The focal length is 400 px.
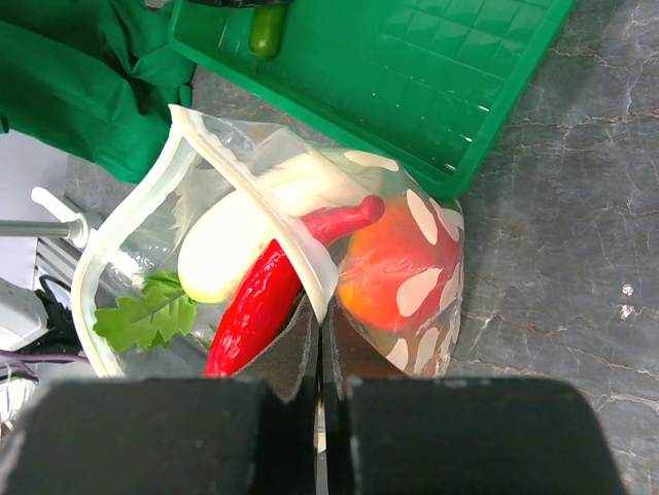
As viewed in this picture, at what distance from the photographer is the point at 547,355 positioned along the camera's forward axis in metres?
0.301

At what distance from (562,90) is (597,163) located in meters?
0.059

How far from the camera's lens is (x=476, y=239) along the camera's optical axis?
1.070ft

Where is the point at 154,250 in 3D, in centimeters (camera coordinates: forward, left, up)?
(21.8, 9.4, -0.1)

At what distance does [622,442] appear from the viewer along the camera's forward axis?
0.278m

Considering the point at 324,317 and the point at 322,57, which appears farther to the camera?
the point at 322,57

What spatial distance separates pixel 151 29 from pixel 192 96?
0.084 m

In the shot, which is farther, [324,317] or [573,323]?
[573,323]

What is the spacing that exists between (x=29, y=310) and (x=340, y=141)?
429mm

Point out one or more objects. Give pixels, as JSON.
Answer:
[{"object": "red chili", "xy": [258, 299]}, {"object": "red tomato", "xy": [386, 272]}, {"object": "white oblong vegetable", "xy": [232, 242]}]

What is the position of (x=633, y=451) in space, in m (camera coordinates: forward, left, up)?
(0.274, -0.211, -0.139)

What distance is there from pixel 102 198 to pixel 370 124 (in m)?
0.490

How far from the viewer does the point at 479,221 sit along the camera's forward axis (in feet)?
1.063

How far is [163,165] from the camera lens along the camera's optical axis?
0.162m

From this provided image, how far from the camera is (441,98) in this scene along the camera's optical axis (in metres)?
0.334

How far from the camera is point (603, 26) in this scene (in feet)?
0.894

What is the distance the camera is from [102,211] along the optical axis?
0.649 metres

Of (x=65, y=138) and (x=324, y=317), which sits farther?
(x=65, y=138)
